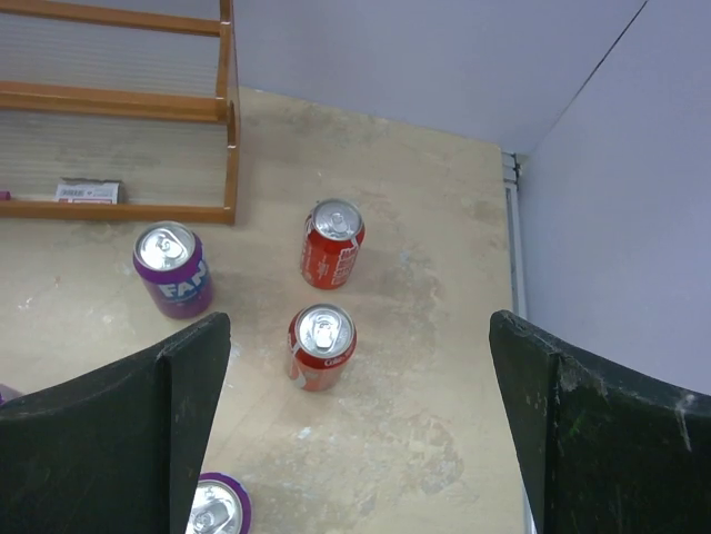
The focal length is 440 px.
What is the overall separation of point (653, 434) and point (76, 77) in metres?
0.631

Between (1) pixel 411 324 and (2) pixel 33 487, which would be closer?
(2) pixel 33 487

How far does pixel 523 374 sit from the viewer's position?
0.118 metres

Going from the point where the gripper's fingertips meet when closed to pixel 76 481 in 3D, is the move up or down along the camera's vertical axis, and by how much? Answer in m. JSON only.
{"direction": "down", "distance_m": 0.018}

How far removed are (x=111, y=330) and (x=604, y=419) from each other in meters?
0.511

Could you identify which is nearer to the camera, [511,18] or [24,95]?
[24,95]

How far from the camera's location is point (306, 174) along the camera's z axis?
24.65 inches

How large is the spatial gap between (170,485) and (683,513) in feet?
0.336

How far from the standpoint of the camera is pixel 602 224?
19.96 inches

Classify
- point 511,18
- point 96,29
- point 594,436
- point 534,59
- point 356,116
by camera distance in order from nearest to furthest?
point 594,436, point 96,29, point 511,18, point 534,59, point 356,116

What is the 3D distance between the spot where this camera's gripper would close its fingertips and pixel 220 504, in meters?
0.256

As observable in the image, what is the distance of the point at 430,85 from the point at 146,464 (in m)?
0.666

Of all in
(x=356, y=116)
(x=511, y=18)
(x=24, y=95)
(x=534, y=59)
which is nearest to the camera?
(x=24, y=95)

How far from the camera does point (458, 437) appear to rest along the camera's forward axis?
493mm

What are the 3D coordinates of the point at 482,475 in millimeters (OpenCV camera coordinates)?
(132, 224, 479)

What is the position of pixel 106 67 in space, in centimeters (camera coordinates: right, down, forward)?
(-29.6, -23.6, 49.6)

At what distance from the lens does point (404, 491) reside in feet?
1.498

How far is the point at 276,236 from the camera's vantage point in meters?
0.569

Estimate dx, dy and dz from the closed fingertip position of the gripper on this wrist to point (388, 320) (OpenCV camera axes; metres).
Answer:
(0.033, 0.044, 0.394)

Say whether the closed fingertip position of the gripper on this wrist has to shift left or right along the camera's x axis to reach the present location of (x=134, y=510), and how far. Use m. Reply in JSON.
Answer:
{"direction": "left", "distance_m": 0.045}

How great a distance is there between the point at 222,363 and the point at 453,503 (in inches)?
16.16

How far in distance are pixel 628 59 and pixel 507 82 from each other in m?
0.158

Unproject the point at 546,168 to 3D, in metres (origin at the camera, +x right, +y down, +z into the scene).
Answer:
(0.284, -0.162, 0.673)

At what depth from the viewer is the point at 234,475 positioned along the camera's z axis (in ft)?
1.423

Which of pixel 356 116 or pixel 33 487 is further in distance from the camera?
pixel 356 116

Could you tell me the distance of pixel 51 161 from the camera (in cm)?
55.6

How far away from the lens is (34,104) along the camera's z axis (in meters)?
0.417
